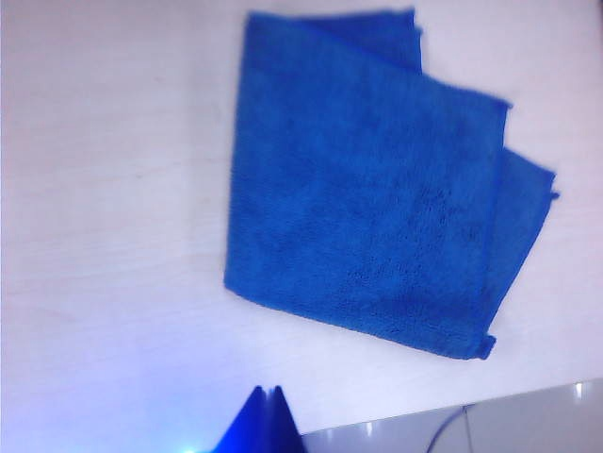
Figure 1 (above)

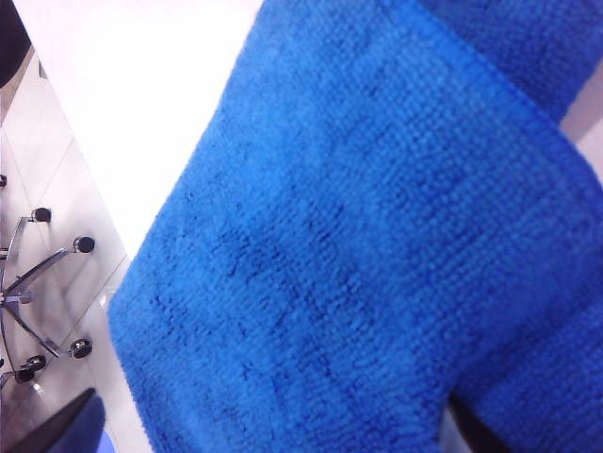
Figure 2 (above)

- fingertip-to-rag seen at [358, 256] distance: 3.8 cm
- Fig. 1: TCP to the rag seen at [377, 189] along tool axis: 17.3 cm
